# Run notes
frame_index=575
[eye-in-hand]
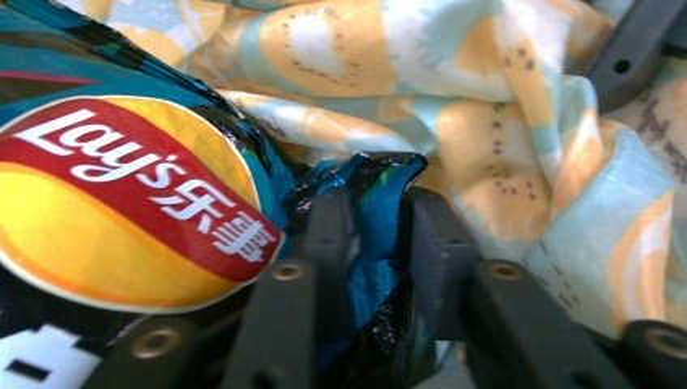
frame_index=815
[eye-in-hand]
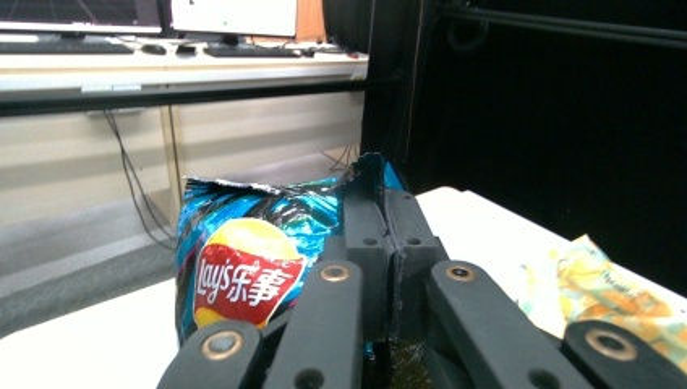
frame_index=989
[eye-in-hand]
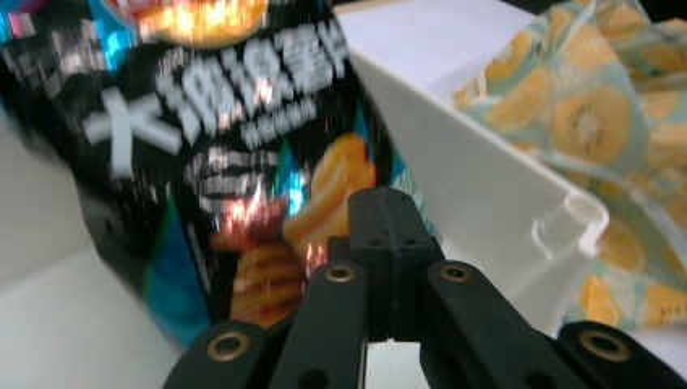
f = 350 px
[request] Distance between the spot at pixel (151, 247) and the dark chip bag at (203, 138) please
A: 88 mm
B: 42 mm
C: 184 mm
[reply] B: 42 mm
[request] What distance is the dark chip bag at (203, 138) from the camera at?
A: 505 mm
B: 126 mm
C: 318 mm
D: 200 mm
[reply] B: 126 mm
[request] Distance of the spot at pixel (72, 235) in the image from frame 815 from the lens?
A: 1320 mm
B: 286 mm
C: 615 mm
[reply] A: 1320 mm
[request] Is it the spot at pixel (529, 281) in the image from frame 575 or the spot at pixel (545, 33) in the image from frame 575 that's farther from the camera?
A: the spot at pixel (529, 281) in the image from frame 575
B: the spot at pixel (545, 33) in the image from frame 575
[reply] B: the spot at pixel (545, 33) in the image from frame 575
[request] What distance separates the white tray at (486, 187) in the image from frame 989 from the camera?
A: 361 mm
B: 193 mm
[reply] B: 193 mm
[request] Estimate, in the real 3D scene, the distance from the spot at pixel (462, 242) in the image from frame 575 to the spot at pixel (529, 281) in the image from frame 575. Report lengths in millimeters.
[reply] 14 mm
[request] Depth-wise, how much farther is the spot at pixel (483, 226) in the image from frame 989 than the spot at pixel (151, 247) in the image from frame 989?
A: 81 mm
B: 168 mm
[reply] A: 81 mm
